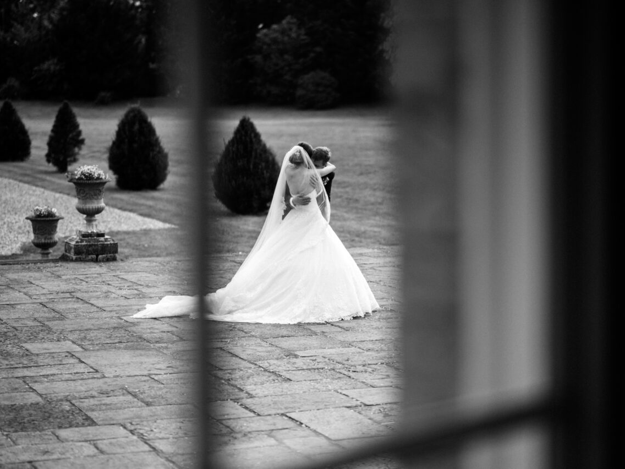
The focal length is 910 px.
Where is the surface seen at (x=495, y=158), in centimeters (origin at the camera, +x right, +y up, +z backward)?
(49, 20, -239)

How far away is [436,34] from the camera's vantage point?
89.5 inches

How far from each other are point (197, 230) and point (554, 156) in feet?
3.67

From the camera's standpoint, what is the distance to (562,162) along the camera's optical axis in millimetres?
2382

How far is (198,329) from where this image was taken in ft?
5.52

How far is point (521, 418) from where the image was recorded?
2.29 meters

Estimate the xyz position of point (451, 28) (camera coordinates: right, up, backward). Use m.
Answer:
(0.35, 0.52, -2.28)

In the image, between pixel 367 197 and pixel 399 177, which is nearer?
pixel 399 177

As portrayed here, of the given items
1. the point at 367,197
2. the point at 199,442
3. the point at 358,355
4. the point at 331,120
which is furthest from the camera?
the point at 331,120

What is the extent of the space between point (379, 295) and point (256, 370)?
10.5ft

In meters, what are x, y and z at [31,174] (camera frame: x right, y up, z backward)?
(-6.90, 1.46, -22.23)

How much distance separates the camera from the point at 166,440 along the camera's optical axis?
497 cm

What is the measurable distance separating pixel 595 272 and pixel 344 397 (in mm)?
3571

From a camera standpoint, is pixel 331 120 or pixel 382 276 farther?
pixel 331 120

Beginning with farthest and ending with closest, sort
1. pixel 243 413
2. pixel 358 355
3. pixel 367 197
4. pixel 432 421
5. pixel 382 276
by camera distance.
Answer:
1. pixel 367 197
2. pixel 382 276
3. pixel 358 355
4. pixel 243 413
5. pixel 432 421

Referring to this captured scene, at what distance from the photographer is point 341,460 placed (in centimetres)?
196

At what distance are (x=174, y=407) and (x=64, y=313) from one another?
3.21 m

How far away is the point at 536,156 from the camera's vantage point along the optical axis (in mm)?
2417

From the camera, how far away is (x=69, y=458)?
4673 mm

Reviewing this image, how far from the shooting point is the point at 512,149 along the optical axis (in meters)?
2.41

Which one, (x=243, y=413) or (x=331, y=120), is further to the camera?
(x=331, y=120)

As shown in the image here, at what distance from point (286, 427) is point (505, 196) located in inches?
120

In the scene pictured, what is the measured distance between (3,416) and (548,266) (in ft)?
13.0
